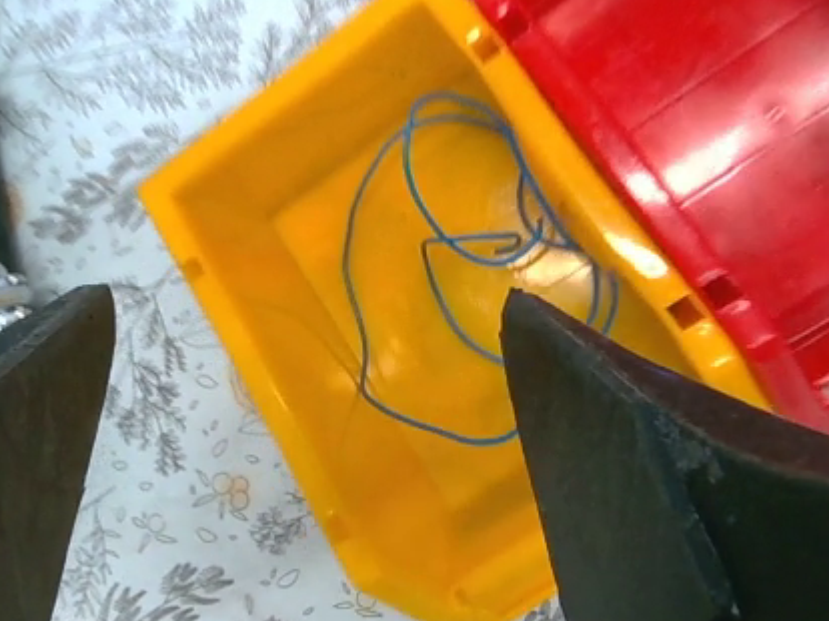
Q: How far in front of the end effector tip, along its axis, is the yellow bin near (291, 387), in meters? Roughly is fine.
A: Approx. 0.03 m.
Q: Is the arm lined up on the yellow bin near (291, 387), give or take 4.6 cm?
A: no
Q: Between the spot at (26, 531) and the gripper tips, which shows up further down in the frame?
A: The spot at (26, 531).
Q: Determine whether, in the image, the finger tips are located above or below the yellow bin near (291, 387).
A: Above.
